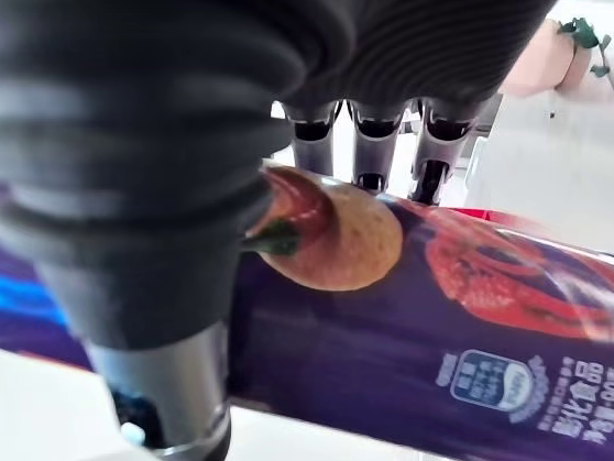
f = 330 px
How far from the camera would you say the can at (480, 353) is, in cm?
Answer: 8.9 cm.
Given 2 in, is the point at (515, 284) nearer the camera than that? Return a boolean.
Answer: False
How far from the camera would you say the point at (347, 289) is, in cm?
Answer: 9.3 cm.
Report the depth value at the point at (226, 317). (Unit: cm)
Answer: 7.8 cm.
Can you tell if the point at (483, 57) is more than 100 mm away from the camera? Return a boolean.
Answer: False
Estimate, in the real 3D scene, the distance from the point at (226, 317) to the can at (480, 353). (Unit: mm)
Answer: 69 mm.
